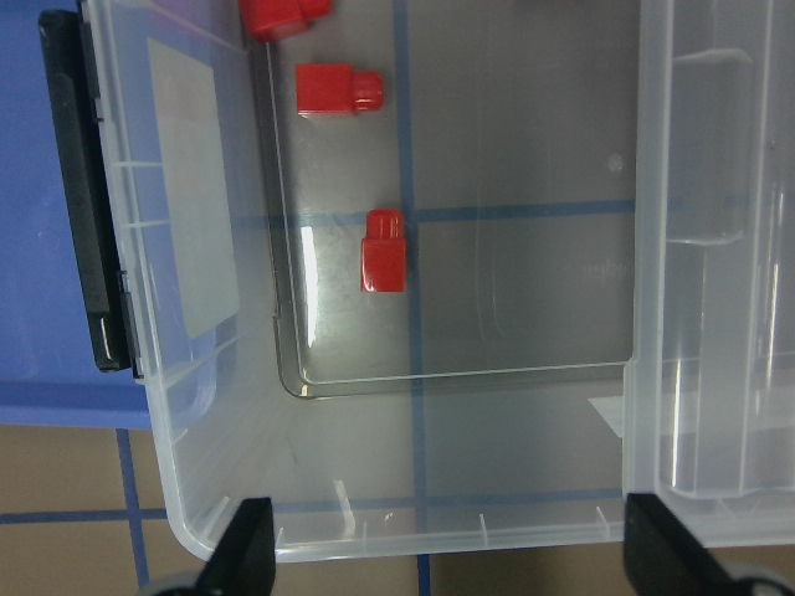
how far left right up down to get on the red block at [385, 242]
(a) left 2.5cm, then down 7.0cm
(b) left 2.5cm, then up 7.0cm
(c) right 2.5cm, then down 7.0cm
(d) right 2.5cm, then up 7.0cm
b
how far till the fingertips are even with the red block at [385, 242]
(a) 7.8cm
(b) 24.8cm
(c) 13.9cm
(d) 4.4cm
b
